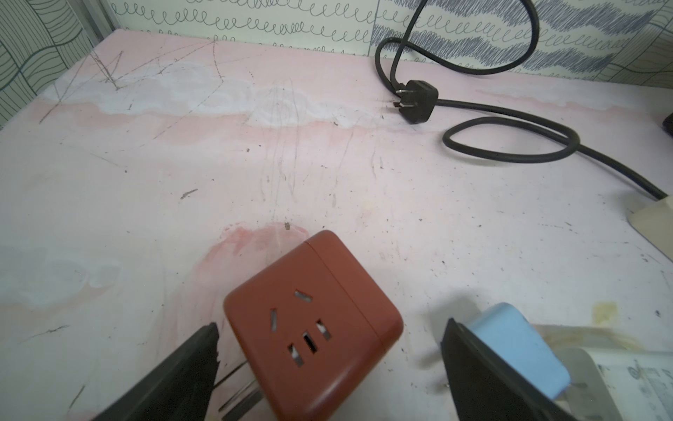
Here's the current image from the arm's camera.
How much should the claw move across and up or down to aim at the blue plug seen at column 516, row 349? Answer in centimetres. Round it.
Shift 10 centimetres to the right and 3 centimetres down.
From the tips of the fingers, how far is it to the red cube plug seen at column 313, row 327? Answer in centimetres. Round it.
I estimate 1 centimetre.
